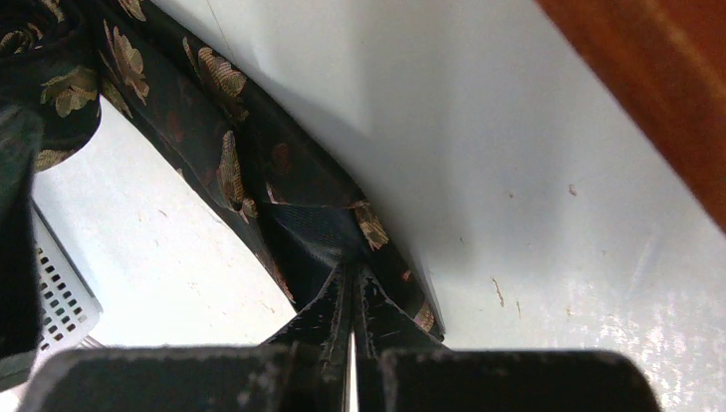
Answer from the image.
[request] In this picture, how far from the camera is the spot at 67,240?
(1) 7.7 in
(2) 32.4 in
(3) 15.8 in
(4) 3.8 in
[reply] 3
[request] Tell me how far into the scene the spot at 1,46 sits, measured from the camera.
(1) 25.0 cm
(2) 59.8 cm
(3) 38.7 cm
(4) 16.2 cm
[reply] 4
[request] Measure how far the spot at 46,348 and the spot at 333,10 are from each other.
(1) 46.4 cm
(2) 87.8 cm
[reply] 1
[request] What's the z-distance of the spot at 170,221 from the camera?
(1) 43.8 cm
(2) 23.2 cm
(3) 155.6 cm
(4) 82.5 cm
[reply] 2
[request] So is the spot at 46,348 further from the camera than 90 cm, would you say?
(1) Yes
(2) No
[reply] 2
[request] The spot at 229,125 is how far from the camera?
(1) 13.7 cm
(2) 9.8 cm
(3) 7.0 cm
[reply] 1
